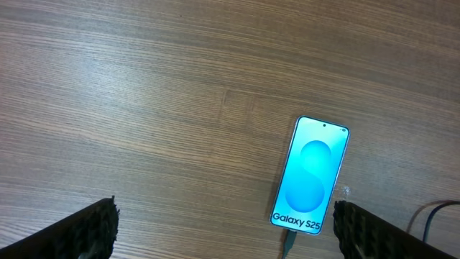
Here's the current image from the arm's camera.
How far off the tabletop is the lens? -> 29.8 centimetres.
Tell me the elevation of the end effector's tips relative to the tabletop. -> 20.5 centimetres.
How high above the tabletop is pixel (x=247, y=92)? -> 0.0 centimetres.
